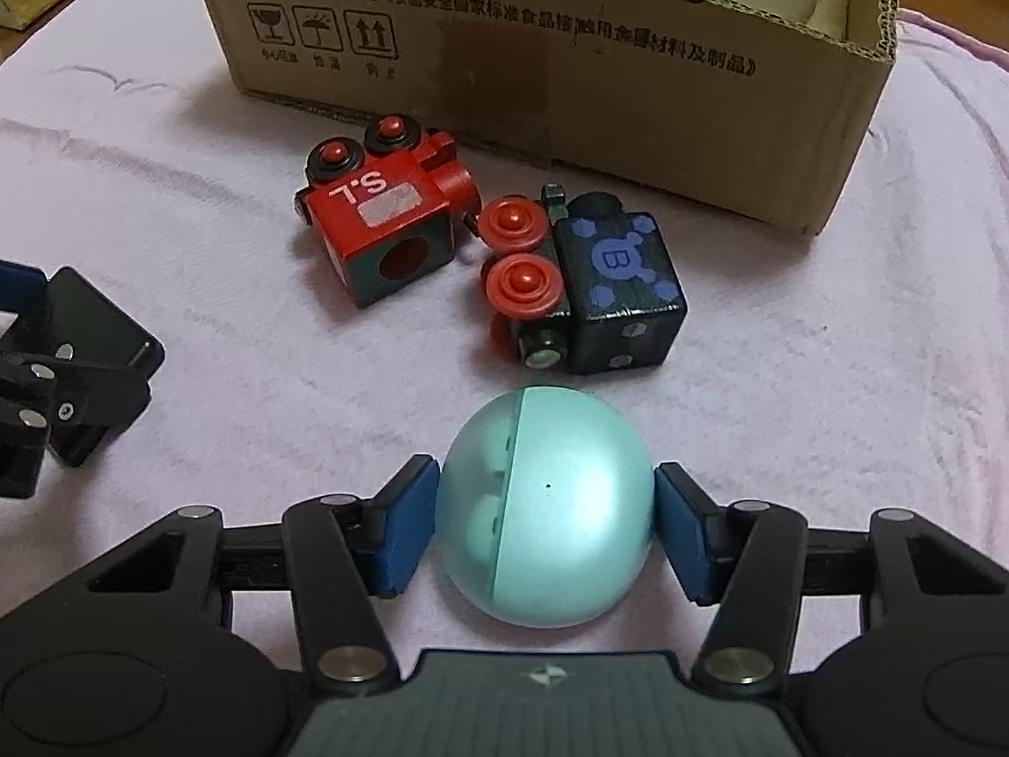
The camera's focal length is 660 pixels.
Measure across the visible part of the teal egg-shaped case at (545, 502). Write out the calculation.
True size ~ 5.2 cm
Opposite edges: (533, 629), (557, 387)
Size in the image = sqrt((557 - 533)**2 + (629 - 387)**2) = 243 px
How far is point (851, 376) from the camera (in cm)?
18.4
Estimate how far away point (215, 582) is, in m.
0.073
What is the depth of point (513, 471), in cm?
12.7
